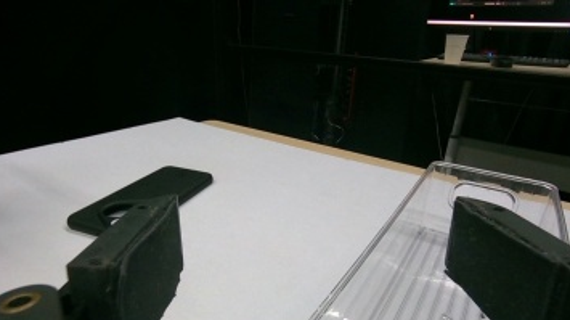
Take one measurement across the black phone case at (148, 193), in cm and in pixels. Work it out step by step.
True size ≈ 17.0 cm
Edges: (67, 224), (207, 172)
Size in pixels = sqrt((207 - 67)^2 + (224 - 172)^2) = 149 px
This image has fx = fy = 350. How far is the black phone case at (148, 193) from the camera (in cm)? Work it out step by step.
Distance = focal length * true size / size in pixels = 350 * 17.0 / 149 = 39.9 cm
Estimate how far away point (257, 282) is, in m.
0.281
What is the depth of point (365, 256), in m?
0.188
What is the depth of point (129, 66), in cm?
119.6
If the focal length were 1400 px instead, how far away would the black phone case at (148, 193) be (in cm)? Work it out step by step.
Distance = focal length * true size / size in pixels = 1400 * 17.0 / 149 = 159.7 cm
